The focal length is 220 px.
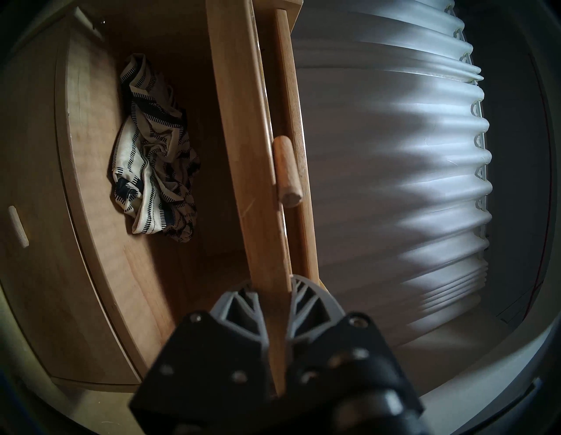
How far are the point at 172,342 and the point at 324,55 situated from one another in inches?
50.39

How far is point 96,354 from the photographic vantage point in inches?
6.67

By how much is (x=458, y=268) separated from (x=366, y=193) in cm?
109.0

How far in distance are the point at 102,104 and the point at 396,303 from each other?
5.603ft

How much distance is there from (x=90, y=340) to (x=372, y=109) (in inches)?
54.54

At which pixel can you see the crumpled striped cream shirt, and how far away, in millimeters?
(154, 158), 243 millimeters

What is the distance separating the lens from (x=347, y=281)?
1264 mm

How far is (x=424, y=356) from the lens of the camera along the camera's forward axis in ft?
4.67

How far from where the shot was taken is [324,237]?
46.71 inches

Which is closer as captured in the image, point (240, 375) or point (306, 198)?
point (240, 375)

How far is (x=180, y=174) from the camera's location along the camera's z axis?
0.29 meters

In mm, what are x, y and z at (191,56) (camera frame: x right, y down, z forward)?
(-121, -226, 271)

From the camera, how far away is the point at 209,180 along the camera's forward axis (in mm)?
480

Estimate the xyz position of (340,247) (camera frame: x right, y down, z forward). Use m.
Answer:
(0.361, 0.184, 1.210)

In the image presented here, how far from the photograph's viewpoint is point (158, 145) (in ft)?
0.80

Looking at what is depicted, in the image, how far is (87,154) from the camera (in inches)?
6.17

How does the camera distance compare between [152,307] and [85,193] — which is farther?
[152,307]

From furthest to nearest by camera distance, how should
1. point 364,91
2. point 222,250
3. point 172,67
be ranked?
point 364,91 → point 222,250 → point 172,67
